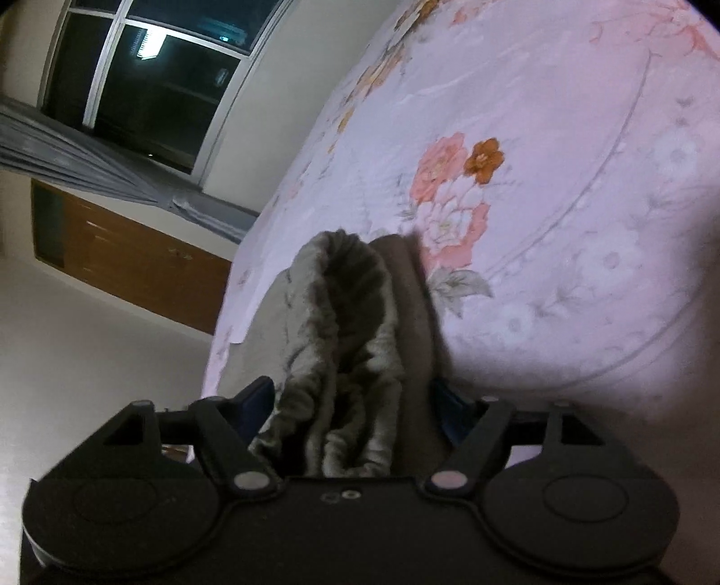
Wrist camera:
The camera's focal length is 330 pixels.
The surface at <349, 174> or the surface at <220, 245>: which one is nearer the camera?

The surface at <349, 174>

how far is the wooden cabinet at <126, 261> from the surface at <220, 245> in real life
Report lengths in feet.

Roughly 2.6 feet

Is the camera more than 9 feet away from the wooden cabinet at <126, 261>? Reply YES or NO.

NO

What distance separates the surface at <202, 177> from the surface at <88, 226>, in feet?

Roughly 3.3 feet

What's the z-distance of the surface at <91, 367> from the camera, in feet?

Roughly 6.2 feet

